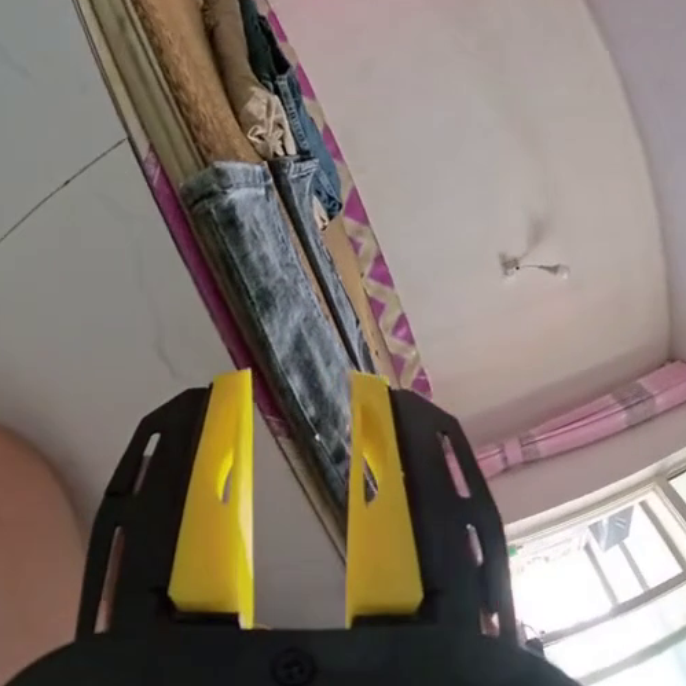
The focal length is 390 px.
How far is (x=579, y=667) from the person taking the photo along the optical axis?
1479 millimetres

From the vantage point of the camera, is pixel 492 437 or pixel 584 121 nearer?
pixel 584 121

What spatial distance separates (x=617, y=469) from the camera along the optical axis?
2376mm

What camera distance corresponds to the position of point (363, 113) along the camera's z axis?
90.61 inches

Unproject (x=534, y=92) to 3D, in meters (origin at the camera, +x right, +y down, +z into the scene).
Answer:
(1.334, -1.714, 2.188)

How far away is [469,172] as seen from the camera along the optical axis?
243.9 cm

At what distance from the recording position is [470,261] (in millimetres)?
2674

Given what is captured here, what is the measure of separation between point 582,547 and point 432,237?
7.852 ft

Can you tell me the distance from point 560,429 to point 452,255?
157.6 centimetres

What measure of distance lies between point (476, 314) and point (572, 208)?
3.539 ft

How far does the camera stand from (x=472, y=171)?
7.992 feet

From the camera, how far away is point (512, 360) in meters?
2.935

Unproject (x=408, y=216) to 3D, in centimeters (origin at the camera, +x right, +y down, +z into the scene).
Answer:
(45.7, -86.2, 256.4)

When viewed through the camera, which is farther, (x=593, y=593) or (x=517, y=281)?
(x=517, y=281)

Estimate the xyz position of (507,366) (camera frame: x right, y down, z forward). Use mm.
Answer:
(1322, 172, 2954)

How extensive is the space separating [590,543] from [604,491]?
39.0 cm

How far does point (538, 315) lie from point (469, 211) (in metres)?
0.963

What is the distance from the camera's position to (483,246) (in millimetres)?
2631

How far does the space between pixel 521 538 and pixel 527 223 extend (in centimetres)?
220.7

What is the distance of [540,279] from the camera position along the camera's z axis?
8.841ft

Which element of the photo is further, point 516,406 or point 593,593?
point 516,406
